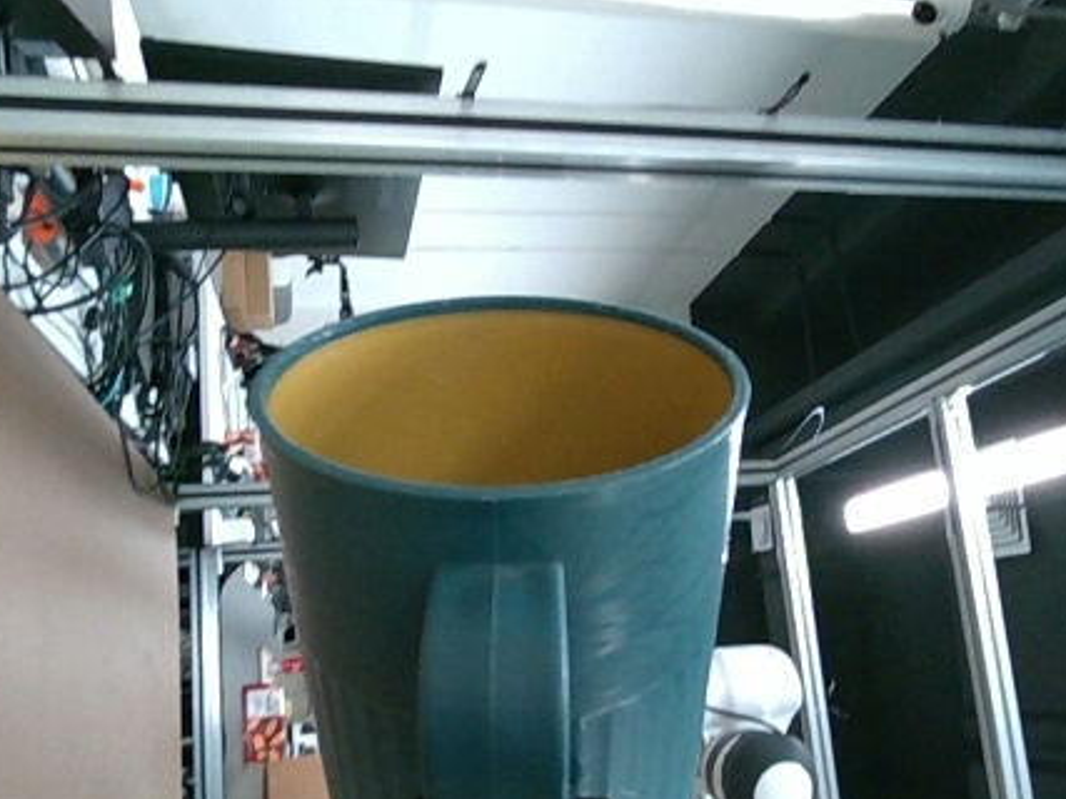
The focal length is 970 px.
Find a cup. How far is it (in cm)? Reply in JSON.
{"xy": [525, 455], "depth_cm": 17.9}
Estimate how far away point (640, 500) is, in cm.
12.1
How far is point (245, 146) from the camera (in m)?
0.607
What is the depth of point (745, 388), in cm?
14.8
